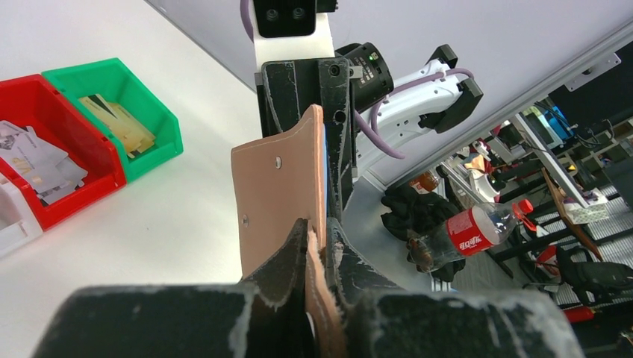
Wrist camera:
[request] What's the remaining forward stroke to the white bin located at (x=20, y=229)?
[reply] 11.3 cm
[request] Give the horizontal offset in the image from the fingertips to the white bin located at (x=20, y=229).
[reply] Left by 34.7 cm
